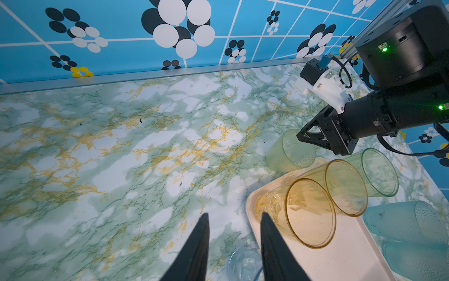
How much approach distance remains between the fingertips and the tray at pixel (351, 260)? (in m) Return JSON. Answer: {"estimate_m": 0.133}
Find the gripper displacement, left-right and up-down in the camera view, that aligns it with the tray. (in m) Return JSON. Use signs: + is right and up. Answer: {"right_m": 0.271, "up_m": -0.316}
